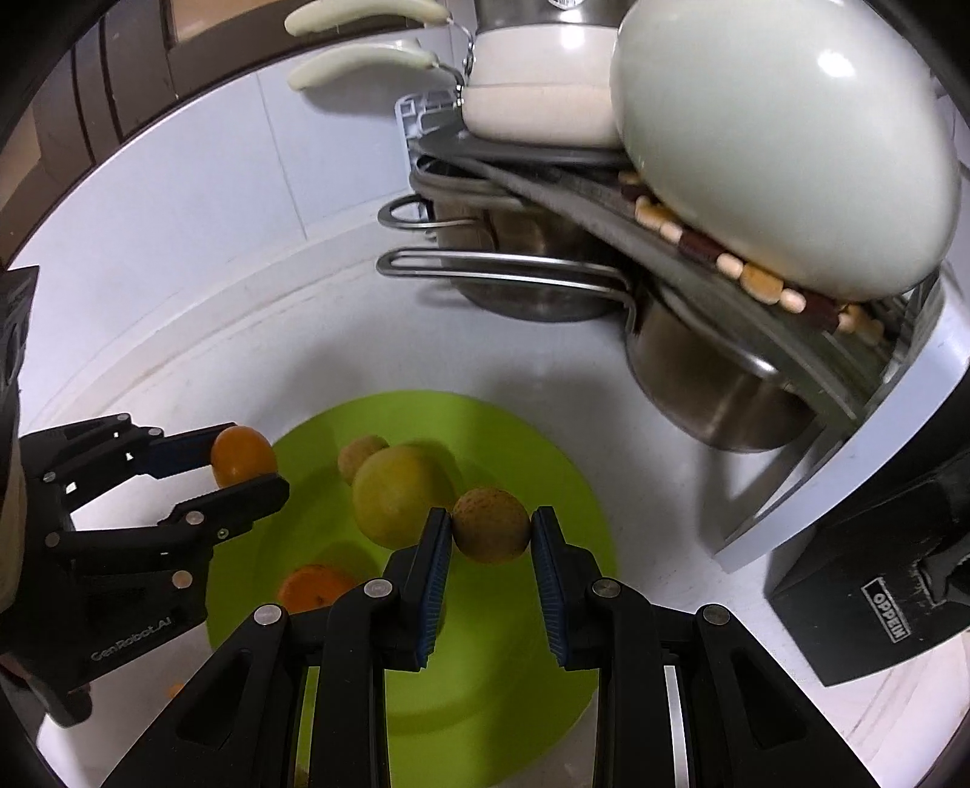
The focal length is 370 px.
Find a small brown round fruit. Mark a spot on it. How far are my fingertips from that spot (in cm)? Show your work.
Where the fingertips would meet: pixel (494, 519), depth ~ 12.9 cm
Small brown round fruit: pixel (491, 526), depth ~ 10.8 cm
Forward = object depth - fingertip depth = 10.8 - 12.9 = -2.1 cm
Right of the fingertips ~ -0.1 cm
Down from the fingertips ~ -0.4 cm
Straight-line distance = sqrt(forward**2 + right**2 + down**2) = sqrt((-2.1)**2 + (-0.1)**2 + (-0.4)**2) = 2.1 cm
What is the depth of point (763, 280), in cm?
9.3
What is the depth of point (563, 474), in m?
0.18
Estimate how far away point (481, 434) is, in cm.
20.3
